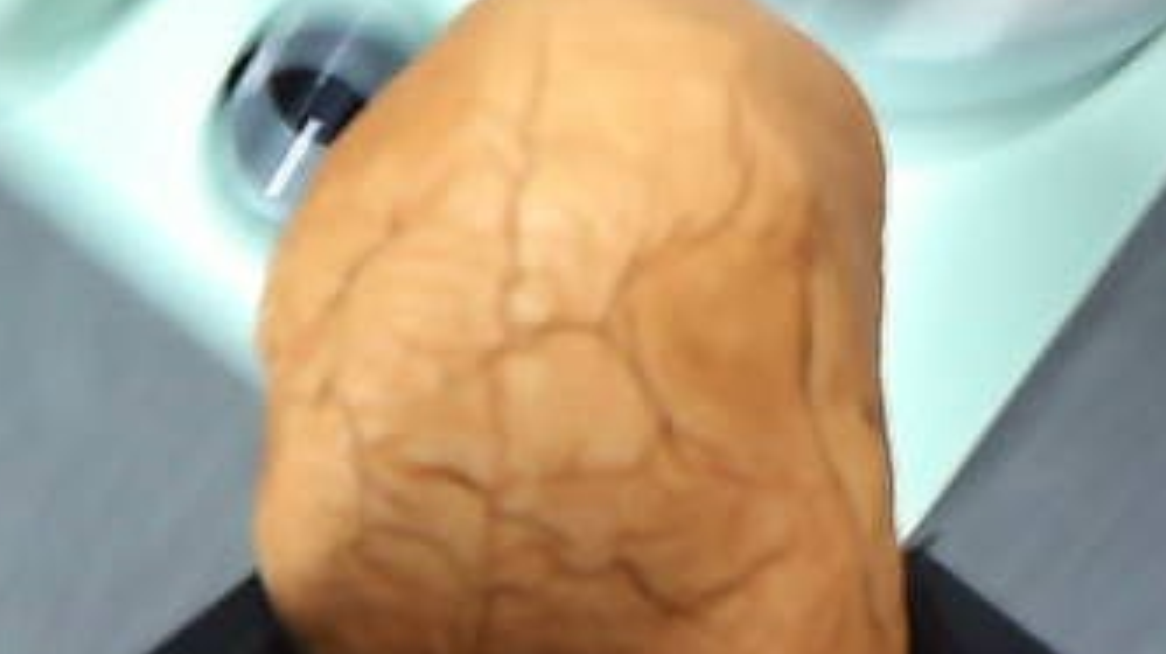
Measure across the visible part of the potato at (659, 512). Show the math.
Physical span ≈ 4.5 cm
Opposite edges: (256, 534), (892, 500)
Apparent span = √((892 - 256)² + (534 - 500)²) = 637 px
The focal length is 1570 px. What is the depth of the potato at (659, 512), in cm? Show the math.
Distance from the camera = focal length · physical span / apparent span = 1570 · 4.5 / 637 = 11.1 cm
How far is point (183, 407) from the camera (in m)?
0.357
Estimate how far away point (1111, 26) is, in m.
0.231
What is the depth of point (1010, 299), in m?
0.303
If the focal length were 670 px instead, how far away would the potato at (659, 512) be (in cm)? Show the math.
Distance from the camera = focal length · physical span / apparent span = 670 · 4.5 / 637 = 4.7 cm
